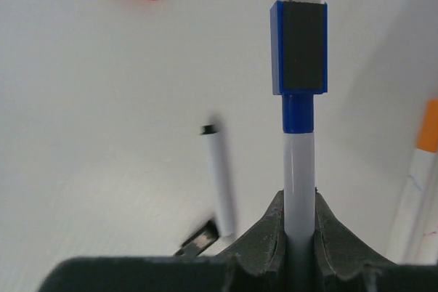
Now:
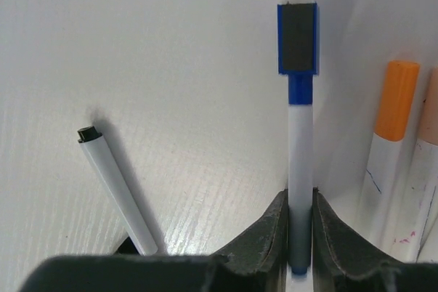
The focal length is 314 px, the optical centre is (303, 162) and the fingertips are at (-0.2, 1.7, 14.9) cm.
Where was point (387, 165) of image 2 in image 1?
[425, 170]
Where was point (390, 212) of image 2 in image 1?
[423, 209]
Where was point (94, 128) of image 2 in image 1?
[212, 127]
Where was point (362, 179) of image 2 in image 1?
[404, 182]
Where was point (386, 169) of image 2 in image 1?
[424, 173]
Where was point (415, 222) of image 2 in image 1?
out of view
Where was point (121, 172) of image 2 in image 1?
[224, 163]
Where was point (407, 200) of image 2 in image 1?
[436, 199]
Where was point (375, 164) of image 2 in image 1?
[415, 170]
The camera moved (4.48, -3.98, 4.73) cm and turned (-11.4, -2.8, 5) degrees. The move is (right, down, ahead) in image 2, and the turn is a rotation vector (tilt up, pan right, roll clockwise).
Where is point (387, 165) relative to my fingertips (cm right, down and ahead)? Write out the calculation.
Match in image 1: (425, 170)
Lens distortion: small
Without the rotation = (425, 170) rotated by (11.4, 2.8, -5) degrees = (443, 95)
Disparity in y = 95 − 165 = -70 px
Pixels from centre = 95 − 162 = -67 px
Depth = (focal length × move down − pixels from centre × move ahead) / disparity = (314 × (-3.98) − (-67) × 4.73) / (-70) = (-1249.72 − (-316.91)) / (-70) = -932.81 / (-70) = 13.3 cm
Right of the camera = (x − centre x) × depth / focal length = (387 − 303) × 13.3 / 314 = 3.6 cm
Down from the camera = (y − centre y) × depth / focal length = (165 − 162) × 13.3 / 314 = 0.1 cm
From the fingertips = (right, down, depth) − fingertips = (3.6, 0.1, 13.3) − (-0.2, 1.7, 14.9) = (3.8, -1.6, -1.6) cm
Between the fingers? no
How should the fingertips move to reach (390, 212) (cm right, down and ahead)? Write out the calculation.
Match in image 1: (423, 209)
Lens distortion: small
Without the rotation = (423, 209) rotated by (11.4, 2.8, -5) degrees = (441, 135)
Disparity in y = 135 − 212 = -77 px
Pixels from centre = 135 − 162 = -27 px
Depth = (focal length × move down − pixels from centre × move ahead) / disparity = (314 × (-3.98) − (-27) × 4.73) / (-77) = (-1249.72 − (-127.71)) / (-77) = -1122.01 / (-77) = 14.6 cm
Right of the camera = (x − centre x) × depth / focal length = (390 − 303) × 14.6 / 314 = 4.0 cm
Down from the camera = (y − centre y) × depth / focal length = (212 − 162) × 14.6 / 314 = 2.3 cm
From the fingertips = (right, down, depth) − fingertips = (4.0, 2.3, 14.6) − (-0.2, 1.7, 14.9) = (4.2, 0.6, -0.3) cm
Between the fingers? maybe
